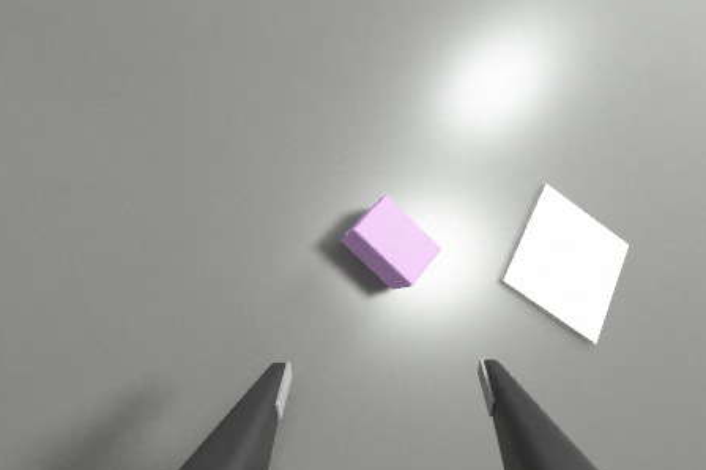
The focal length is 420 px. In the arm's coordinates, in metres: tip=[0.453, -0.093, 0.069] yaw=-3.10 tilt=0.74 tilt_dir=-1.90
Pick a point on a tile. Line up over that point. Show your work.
Tile: at (566, 264)
Spot straight below the gripper: (326, 346)
Error right in the image: about 0.166 m
Error up in the image: about 0.049 m
Image right, in the arm's axes = (cos(yaw), sin(yaw)) = (cos(-3.10), sin(-3.10)) = (-0.999, -0.042)
Image up, in the arm's axes = (-sin(yaw), cos(yaw)) = (0.042, -0.999)
Move = error right * image right + error up * image up = 0.166 * (-0.999, -0.042) + 0.049 * (0.042, -0.999) = (-0.164, -0.056) m
Goal = tip + move = (0.453, -0.093) + (-0.164, -0.056) = (0.289, -0.149) m
Distance to move = sqrt((-0.164)^2 + (-0.056)^2) = 0.173 m
Already lined up (within 0.02 m)? 0.173 >= 0.02, so no
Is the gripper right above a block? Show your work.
Block: at (391, 243)
Spot straight below the gripper: (326, 346)
Error right in the image: about 0.028 m
Error up in the image: about 0.053 m
Image right, in the arm's axes = (cos(yaw), sin(yaw)) = (cos(-3.10), sin(-3.10)) = (-0.999, -0.042)
Image up, in the arm's axes = (-sin(yaw), cos(yaw)) = (0.042, -0.999)
Move = error right * image right + error up * image up = 0.028 * (-0.999, -0.042) + 0.053 * (0.042, -0.999) = (-0.026, -0.054) m
Goal = tip + move = (0.453, -0.093) + (-0.026, -0.054) = (0.427, -0.147) m
Distance to move = sqrt((-0.026)^2 + (-0.054)^2) = 0.060 m
Lined up (within 0.02 m)? 0.060 >= 0.02, so no
